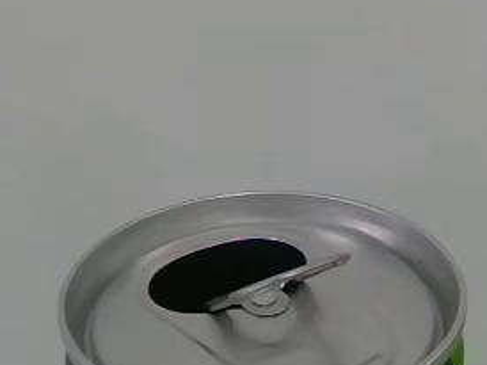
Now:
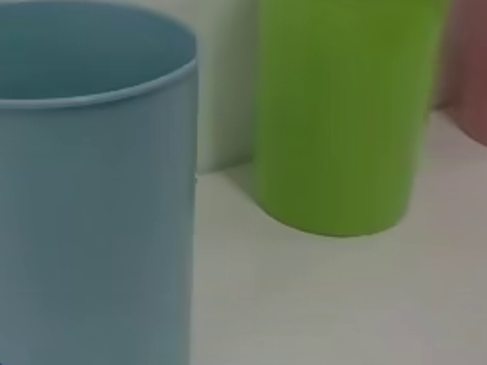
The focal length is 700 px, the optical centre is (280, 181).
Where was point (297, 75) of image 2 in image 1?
out of view
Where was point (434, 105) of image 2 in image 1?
out of view
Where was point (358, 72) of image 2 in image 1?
out of view
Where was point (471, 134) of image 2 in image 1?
out of view
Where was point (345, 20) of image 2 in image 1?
out of view
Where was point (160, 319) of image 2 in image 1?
out of view
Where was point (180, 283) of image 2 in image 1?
out of view
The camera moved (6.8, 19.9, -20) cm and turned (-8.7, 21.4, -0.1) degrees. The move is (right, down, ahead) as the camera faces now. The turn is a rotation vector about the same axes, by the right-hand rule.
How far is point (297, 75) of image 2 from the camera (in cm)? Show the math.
Match in image 1: out of view, so can't triangulate
Estimated depth ≈ 55.9 cm
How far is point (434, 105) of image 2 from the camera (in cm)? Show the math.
Match in image 1: out of view, so can't triangulate
Estimated depth ≈ 86.9 cm
